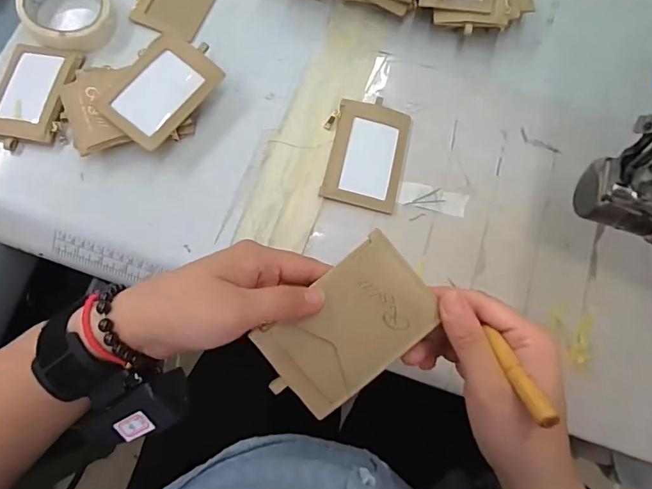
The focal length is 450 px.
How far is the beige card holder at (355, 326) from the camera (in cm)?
28.9
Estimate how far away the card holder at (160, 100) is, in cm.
42.9
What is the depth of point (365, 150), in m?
0.440
